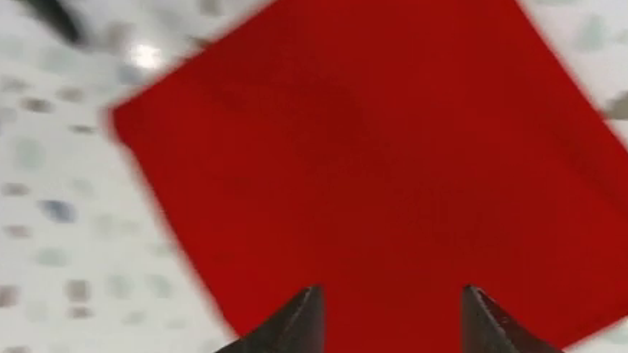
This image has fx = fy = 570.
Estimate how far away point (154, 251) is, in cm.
31.8
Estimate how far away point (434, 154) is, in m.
0.28
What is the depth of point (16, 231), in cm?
33.2
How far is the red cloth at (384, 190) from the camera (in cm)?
29.6
